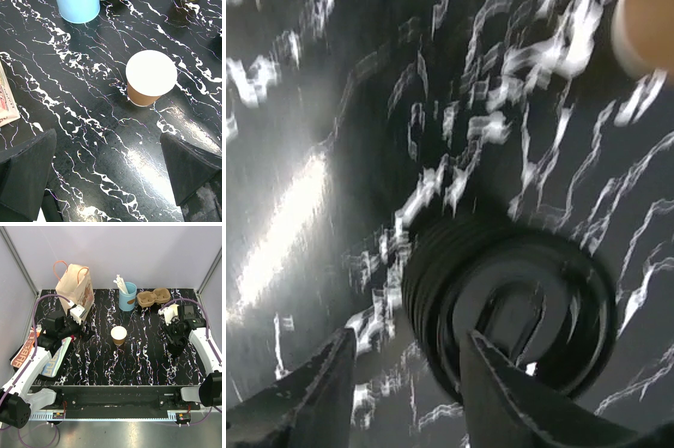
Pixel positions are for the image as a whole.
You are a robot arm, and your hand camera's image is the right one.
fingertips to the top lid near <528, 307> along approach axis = 5.3 cm.
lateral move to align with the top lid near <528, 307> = Right: 5.8 cm.
